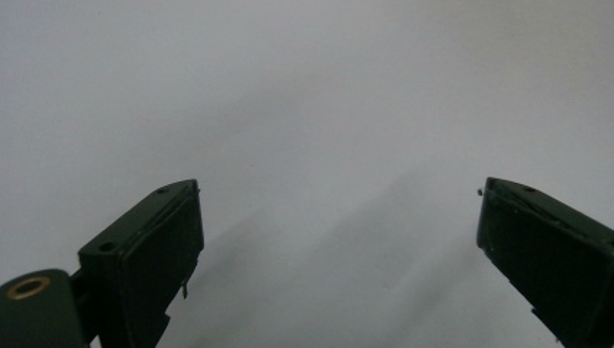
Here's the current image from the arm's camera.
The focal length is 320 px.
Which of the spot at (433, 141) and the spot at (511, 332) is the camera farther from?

The spot at (433, 141)

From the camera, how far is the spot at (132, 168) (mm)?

130 mm

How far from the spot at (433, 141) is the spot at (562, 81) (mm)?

88 mm

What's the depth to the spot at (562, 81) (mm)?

166 mm

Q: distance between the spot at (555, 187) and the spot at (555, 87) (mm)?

63 mm

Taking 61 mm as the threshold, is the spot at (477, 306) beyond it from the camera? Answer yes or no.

Yes

